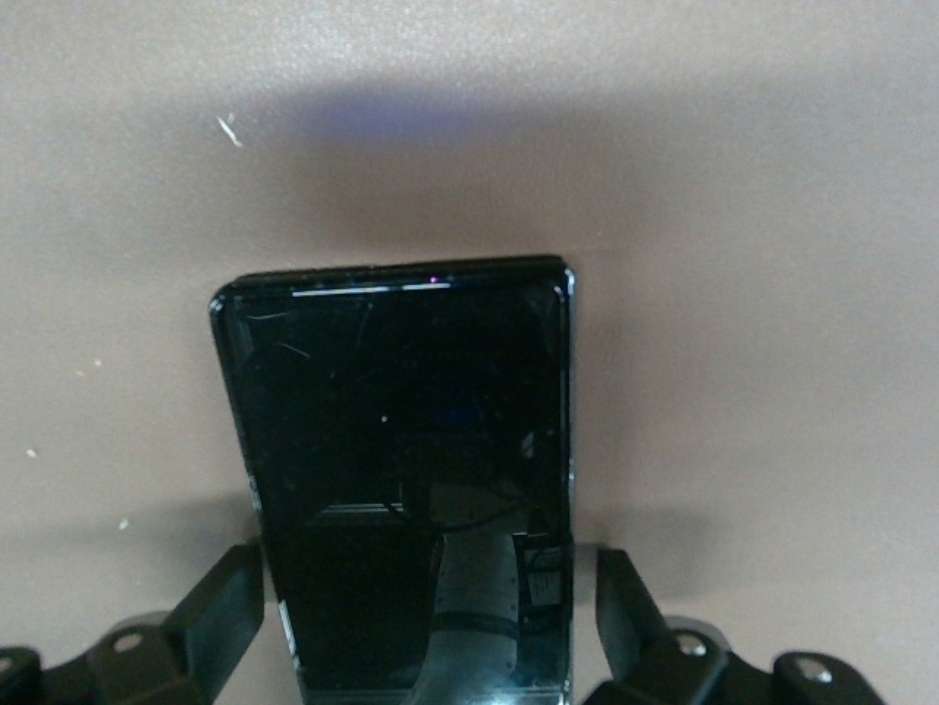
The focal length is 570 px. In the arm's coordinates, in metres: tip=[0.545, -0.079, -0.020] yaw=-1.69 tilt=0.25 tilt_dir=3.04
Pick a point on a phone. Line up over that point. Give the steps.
Phone: at (399, 395)
Spot straight below the gripper: (435, 561)
Offset right in the image ~ -0.004 m
Offset up in the image ~ 0.066 m
Image right, in the arm's axes = (cos(yaw), sin(yaw)) = (cos(-1.69), sin(-1.69)) = (-0.119, -0.993)
Image up, in the arm's axes = (-sin(yaw), cos(yaw)) = (0.993, -0.119)
Move = offset right * image right + offset up * image up = -0.004 * (-0.119, -0.993) + 0.066 * (0.993, -0.119) = (0.066, -0.004) m
Target = tip + move = (0.545, -0.079) + (0.066, -0.004) = (0.611, -0.083) m
Distance to move = sqrt(0.066**2 + (-0.004)**2) = 0.066 m
Lined up to begin with (within 0.02 m)? 0.066 >= 0.02, so no
